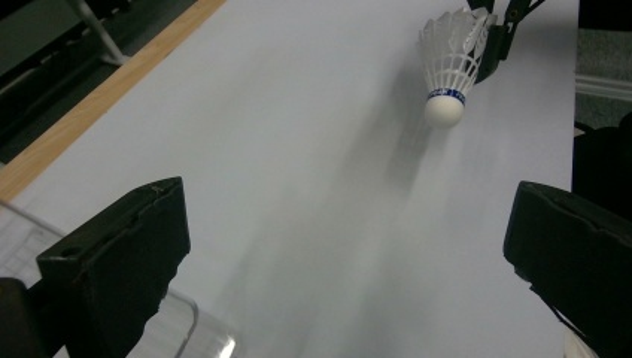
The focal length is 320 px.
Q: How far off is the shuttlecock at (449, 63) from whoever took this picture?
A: I'd say 0.23 m.
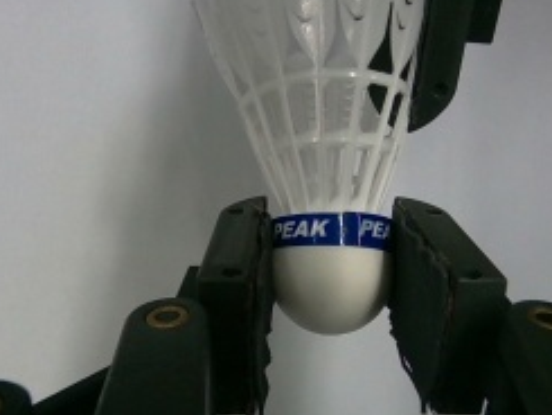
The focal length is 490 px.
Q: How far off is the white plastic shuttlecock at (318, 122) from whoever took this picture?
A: I'd say 0.08 m.
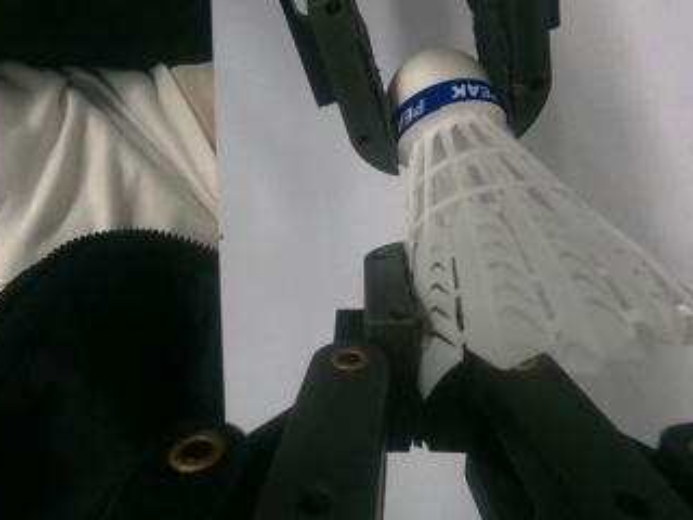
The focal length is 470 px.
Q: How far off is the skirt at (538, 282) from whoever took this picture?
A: I'd say 0.07 m.
